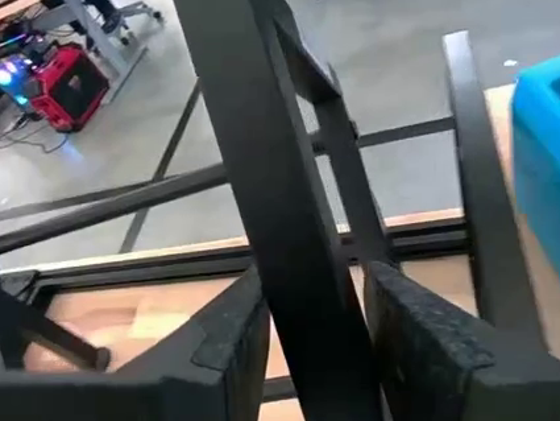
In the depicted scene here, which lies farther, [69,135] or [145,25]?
[145,25]

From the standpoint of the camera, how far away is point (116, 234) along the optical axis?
1.927 metres

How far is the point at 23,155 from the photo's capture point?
2.922m

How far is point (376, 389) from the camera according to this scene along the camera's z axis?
0.088 m

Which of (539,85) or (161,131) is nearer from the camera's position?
(539,85)

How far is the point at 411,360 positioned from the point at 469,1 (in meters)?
2.238

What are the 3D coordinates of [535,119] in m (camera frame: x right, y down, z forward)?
(0.072, -0.026, 0.119)

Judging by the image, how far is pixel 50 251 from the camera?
2.052 m

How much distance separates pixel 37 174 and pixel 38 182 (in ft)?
0.337

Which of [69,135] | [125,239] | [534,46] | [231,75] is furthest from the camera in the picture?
[69,135]

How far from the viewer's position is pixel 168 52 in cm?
306.5

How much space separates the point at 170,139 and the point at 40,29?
144.1 cm

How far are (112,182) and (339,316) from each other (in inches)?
92.43

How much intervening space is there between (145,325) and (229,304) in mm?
341

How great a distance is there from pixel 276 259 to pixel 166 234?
5.840 ft

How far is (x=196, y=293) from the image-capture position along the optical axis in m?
0.387

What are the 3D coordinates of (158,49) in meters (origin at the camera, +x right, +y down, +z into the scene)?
(-0.906, -1.201, 3.170)

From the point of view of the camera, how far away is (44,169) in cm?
265.9

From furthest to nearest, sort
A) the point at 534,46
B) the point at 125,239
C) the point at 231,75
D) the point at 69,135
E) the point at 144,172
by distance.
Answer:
the point at 69,135 > the point at 144,172 > the point at 125,239 > the point at 534,46 > the point at 231,75

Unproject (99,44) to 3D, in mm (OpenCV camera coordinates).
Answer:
(-1262, -1160, 2961)

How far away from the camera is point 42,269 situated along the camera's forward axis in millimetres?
480

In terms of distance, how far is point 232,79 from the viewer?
8.1cm
